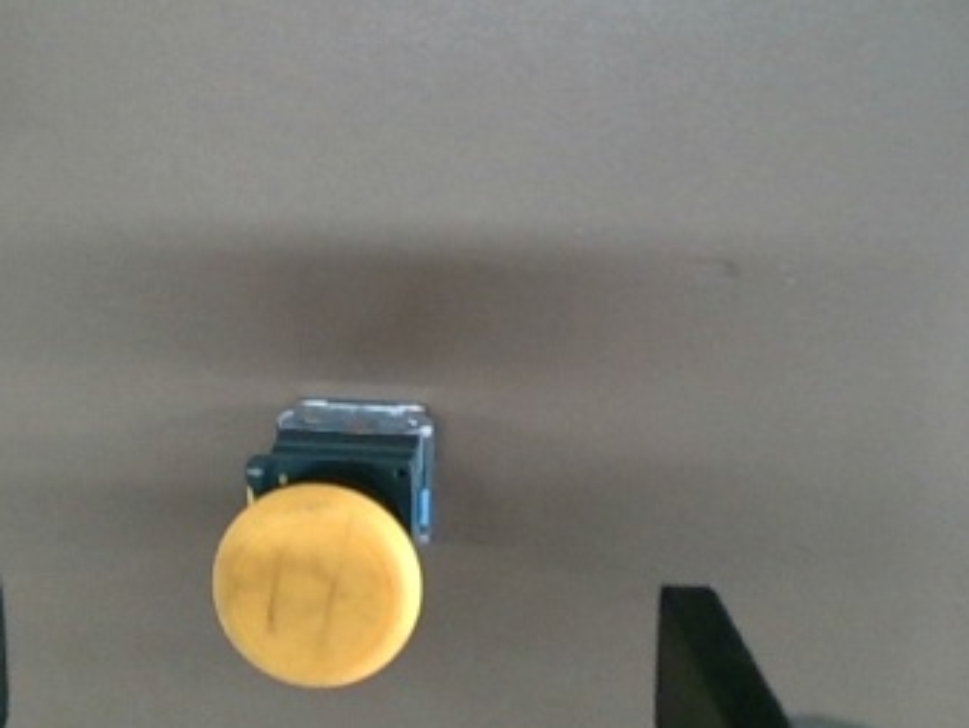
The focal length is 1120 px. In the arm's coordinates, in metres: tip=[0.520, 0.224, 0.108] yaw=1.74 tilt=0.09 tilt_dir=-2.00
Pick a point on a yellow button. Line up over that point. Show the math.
Yellow button: at (314, 582)
Where the gripper would land: (371, 514)
Gap right in the image ≈ -0.010 m
Gap up in the image ≈ -0.012 m
Image right, in the arm's axes = (cos(yaw), sin(yaw)) = (cos(1.74), sin(1.74)) = (-0.168, 0.986)
Image up, in the arm's axes = (-sin(yaw), cos(yaw)) = (-0.986, -0.168)
Move = gap right × image right + gap up × image up = -0.010 × (-0.168, 0.986) + (-0.012) × (-0.986, -0.168) = (0.014, -0.008) m
Target = tip + move = (0.520, 0.224) + (0.014, -0.008) = (0.534, 0.216) m
Length of the move = √(0.014² + (-0.008)²) = 0.016 m
Lined up before moving (within 0.02 m)? 0.016 < 0.02, so yes
